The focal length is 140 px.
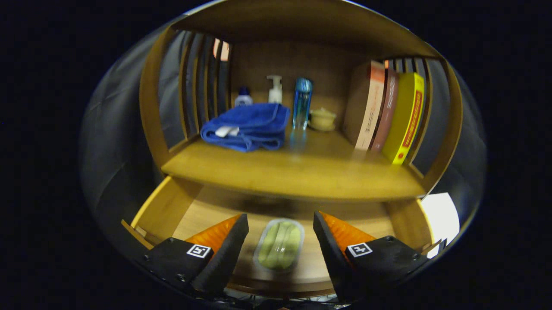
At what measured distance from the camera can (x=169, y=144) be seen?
0.262 meters

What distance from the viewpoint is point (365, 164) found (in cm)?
27.8

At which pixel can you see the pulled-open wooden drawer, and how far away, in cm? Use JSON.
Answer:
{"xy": [172, 210], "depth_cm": 21.0}

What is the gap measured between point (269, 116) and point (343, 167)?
202 mm

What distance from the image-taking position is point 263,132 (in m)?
0.281

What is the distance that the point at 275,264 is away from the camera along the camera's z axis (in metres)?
0.171

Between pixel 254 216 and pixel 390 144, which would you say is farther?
pixel 390 144

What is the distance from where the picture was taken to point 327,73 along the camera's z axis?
38.8cm

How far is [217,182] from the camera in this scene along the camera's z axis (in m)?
0.202

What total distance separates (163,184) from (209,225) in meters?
0.134

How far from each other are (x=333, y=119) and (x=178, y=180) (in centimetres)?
46.5

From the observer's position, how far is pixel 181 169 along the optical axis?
0.217 metres

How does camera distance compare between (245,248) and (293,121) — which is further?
(293,121)

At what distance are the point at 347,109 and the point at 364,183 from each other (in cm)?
36.1

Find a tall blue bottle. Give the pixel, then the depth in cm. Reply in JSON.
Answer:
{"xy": [302, 103], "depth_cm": 41.5}

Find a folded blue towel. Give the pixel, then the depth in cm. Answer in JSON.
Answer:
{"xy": [248, 126], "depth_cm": 28.3}

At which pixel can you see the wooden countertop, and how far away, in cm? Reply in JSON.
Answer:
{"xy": [297, 172], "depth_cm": 24.0}

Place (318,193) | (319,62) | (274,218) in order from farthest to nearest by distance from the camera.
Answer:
(319,62), (274,218), (318,193)

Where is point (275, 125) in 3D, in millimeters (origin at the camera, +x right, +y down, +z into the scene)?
(-10, -89, 299)

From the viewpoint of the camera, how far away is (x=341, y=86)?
41.2 cm

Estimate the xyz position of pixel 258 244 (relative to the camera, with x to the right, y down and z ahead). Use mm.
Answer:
(-39, 175, 212)
